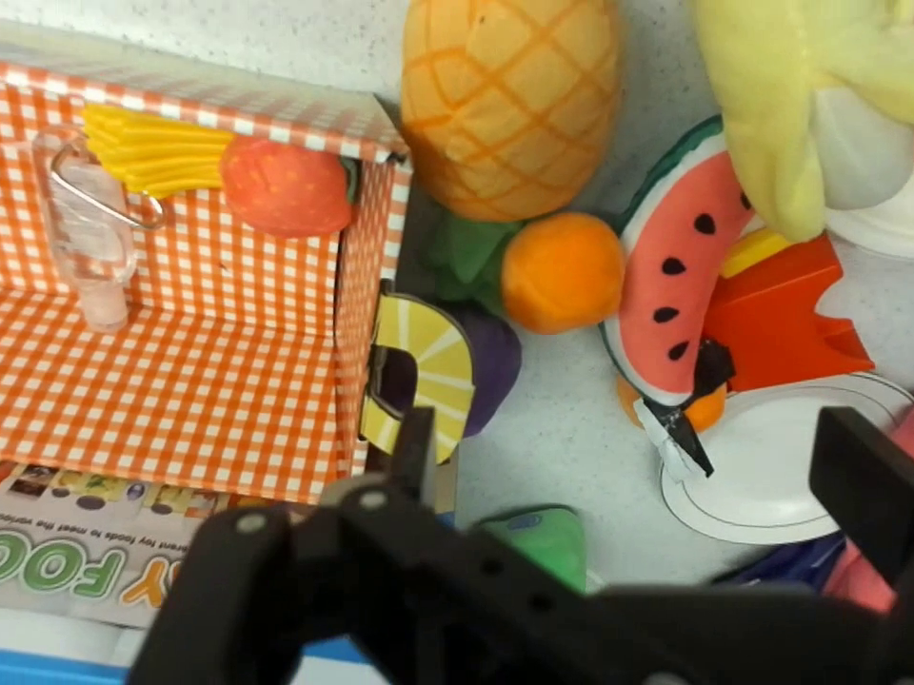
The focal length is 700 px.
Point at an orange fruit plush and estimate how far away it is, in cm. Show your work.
Pixel: (284, 179)
Edge pixels: (221, 176), (351, 206)
Apparent span = sqrt((351 - 221)^2 + (206 - 176)^2) = 133 px
Real span ≈ 5.1 cm
Depth = focal length * real span / apparent span = 700 * 5.1 / 133 = 26.8 cm
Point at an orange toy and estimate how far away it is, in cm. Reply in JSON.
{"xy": [791, 345], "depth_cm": 34.4}
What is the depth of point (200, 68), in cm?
26.9
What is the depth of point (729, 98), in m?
0.239
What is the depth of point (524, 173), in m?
0.246
